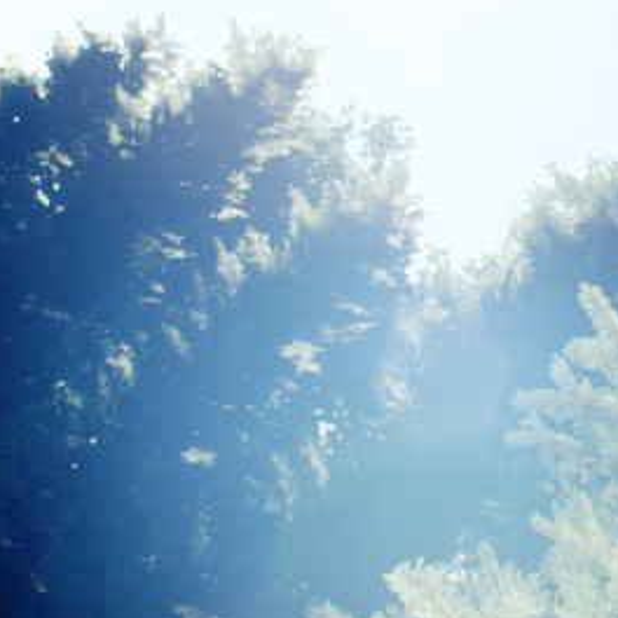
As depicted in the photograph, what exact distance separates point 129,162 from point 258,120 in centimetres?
361

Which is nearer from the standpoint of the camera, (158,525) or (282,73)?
(158,525)

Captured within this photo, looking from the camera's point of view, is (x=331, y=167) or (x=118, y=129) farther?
(x=331, y=167)

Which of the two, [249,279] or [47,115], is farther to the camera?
[47,115]

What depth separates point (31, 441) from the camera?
16.2 metres

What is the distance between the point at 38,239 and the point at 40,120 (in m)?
4.30

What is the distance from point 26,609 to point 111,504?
2141mm

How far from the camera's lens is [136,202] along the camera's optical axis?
20.0 meters

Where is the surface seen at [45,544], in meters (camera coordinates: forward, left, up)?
(16.04, 4.89, -4.46)

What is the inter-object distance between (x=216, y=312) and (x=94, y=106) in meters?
8.86

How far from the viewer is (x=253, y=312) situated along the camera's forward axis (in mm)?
17913

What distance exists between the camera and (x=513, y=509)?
11306mm

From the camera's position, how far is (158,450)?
60.3ft

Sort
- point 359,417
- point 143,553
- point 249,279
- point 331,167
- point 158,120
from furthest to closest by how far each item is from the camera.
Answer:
point 331,167, point 158,120, point 249,279, point 143,553, point 359,417

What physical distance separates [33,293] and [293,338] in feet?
20.2

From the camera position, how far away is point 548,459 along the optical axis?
9020mm

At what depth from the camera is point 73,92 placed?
22.5 m

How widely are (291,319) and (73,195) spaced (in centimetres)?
653

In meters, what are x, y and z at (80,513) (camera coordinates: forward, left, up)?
(17.76, 4.73, -4.33)

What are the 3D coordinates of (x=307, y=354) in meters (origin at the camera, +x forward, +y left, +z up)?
(19.29, -0.10, -1.08)

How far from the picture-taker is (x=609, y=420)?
5567 mm

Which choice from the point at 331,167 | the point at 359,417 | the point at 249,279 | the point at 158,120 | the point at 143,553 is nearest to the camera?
the point at 359,417

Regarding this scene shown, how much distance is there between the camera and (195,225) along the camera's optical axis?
139 feet
